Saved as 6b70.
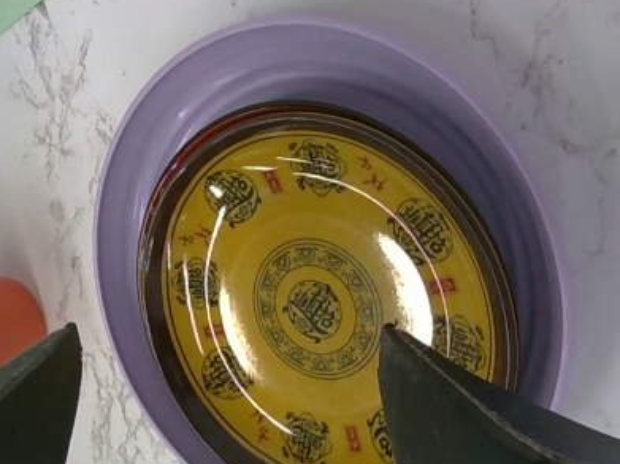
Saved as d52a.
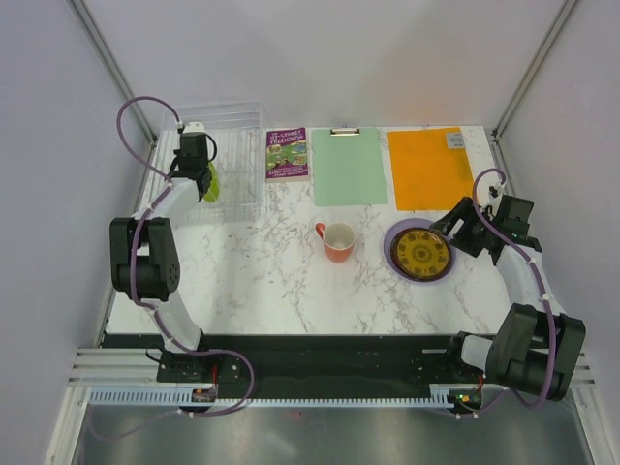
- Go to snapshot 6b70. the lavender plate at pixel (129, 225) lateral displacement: Left: 4.6 cm.
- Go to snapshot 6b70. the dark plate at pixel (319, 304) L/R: Right.
